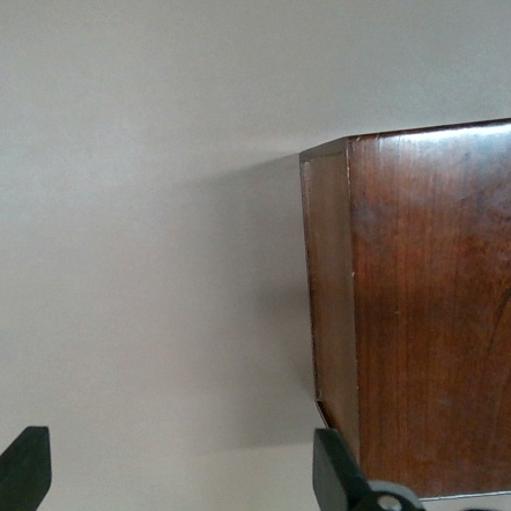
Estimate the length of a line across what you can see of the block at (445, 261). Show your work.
Physical size ≈ 33.9 cm
Edge pixels: (437, 127), (461, 493)
Size in pixels = √((461 − 437)² + (493 − 127)²) = 367 px
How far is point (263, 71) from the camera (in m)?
0.545
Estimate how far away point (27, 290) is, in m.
0.611
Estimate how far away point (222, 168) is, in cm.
57.0
